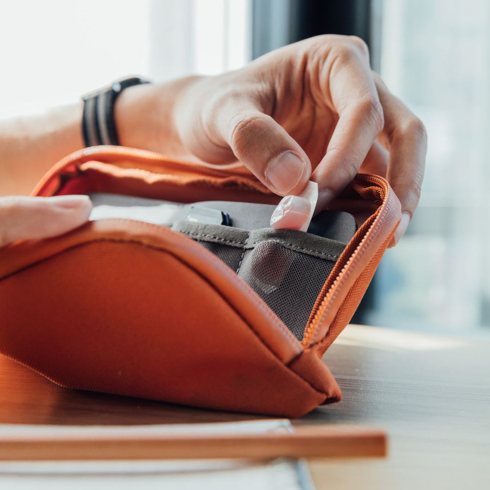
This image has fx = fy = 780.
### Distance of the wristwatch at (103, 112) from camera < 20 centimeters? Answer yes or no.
no

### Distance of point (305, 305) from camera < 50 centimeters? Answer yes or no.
yes

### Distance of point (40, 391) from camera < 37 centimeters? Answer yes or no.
yes

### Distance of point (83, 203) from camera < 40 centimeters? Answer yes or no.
yes

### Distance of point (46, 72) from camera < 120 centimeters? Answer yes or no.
yes

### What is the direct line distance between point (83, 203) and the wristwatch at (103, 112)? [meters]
0.184 meters

